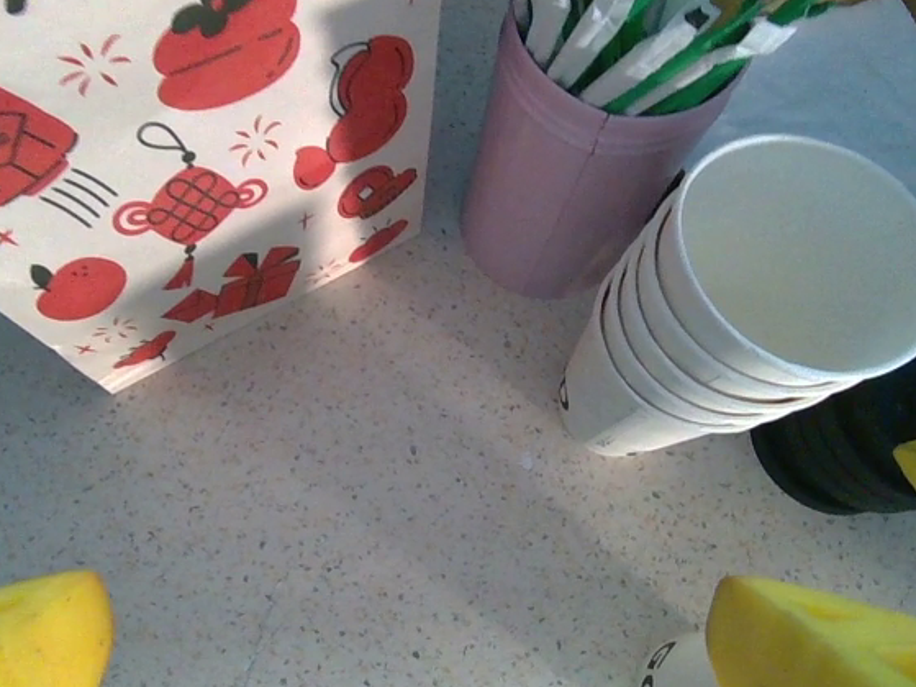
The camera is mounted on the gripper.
If someone said the camera shows the top cup at [789, 248] on the gripper's right, would you agree or disagree?

Agree.

Relative to the gripper in the camera image, which side does the top cup at [789, 248] leave unoccupied, left or right?

Left.

Between the gift bag at [141, 163] and the image centre, which has the larger pixel x-coordinate, the centre or the object?

The centre.

